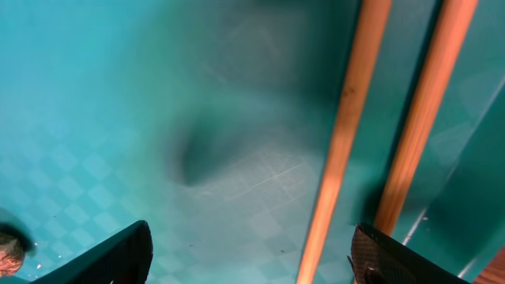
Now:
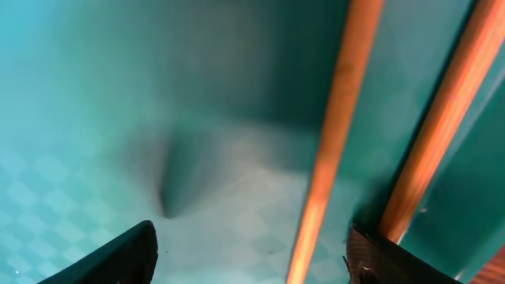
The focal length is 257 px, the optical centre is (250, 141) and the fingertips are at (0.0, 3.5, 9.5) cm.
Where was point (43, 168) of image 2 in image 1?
[89, 166]
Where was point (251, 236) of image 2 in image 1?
[265, 236]
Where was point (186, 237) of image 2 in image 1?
[206, 232]
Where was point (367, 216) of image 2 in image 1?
[368, 216]
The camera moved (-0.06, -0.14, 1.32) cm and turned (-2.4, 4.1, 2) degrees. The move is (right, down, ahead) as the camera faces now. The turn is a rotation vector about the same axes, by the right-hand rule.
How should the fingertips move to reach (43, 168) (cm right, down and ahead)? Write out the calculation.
In image 1: (89, 166)
Lens distortion: small
Without the rotation = (89, 166) rotated by (2.4, -4.1, -2) degrees = (64, 162)
Shift in x = 64 − 43 = 21 px
Pixels from centre = 64 − 250 = -186 px
Depth = (focal length × move right − pixels from centre × move ahead) / shift = (257 × (-0.06) − (-186) × 1.32) / 21 = (-15.42 − (-245.52)) / 21 = 230.1 / 21 = 11.0 cm
Right of the camera = (x − centre x) × depth / focal length = (43 − 250) × 11.0 / 257 = -8.9 cm
Down from the camera = (y − centre y) × depth / focal length = (168 − 141) × 11.0 / 257 = 1.2 cm
From the fingertips = (right, down, depth) − fingertips = (-8.9, 1.2, 11.0) − (0.0, 3.5, 9.5) = (-8.9, -2.3, 1.5) cm
Would closing now pinch that exact spot? no
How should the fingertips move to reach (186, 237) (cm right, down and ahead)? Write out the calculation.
In image 1: (206, 232)
Lens distortion: small
Without the rotation = (206, 232) rotated by (2.4, -4.1, -2) degrees = (191, 223)
Shift in y = 223 − 237 = -14 px
Pixels from centre = 223 − 141 = 82 px
Depth = (focal length × move down − pixels from centre × move ahead) / shift = (257 × (-0.14) − 82 × 1.32) / (-14) = (-35.98 − 108.24) / (-14) = -144.22 / (-14) = 10.3 cm
Right of the camera = (x − centre x) × depth / focal length = (186 − 250) × 10.3 / 257 = -2.6 cm
Down from the camera = (y − centre y) × depth / focal length = (237 − 141) × 10.3 / 257 = 3.8 cm
From the fingertips = (right, down, depth) − fingertips = (-2.6, 3.8, 10.3) − (0.0, 3.5, 9.5) = (-2.6, 0.3, 0.8) cm
Would closing now pinch that exact spot? maybe
